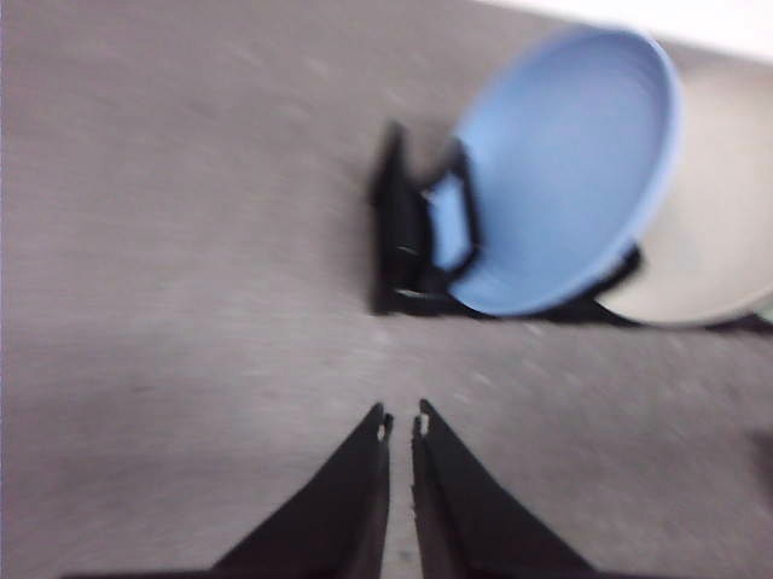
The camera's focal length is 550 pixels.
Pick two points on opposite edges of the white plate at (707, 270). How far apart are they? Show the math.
True span ≈ 19.2 cm
Opposite edges: (686, 80), (686, 323)
Apparent span = 323 − 80 = 243 px
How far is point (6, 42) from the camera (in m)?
0.45
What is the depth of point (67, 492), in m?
0.29
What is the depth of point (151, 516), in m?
0.29
